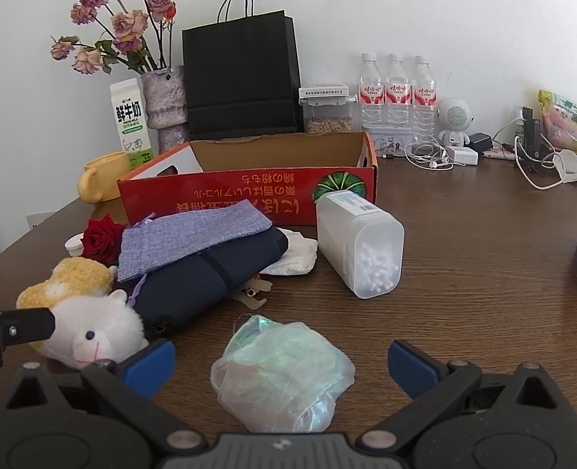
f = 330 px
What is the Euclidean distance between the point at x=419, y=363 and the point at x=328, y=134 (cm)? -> 49.7 centimetres.
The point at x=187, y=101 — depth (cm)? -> 71.2 centimetres.
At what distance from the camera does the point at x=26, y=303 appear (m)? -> 0.189 metres.
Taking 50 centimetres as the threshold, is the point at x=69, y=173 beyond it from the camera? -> Yep.
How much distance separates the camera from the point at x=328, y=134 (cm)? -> 54.6 centimetres.
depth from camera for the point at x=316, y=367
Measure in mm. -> 139 millimetres.
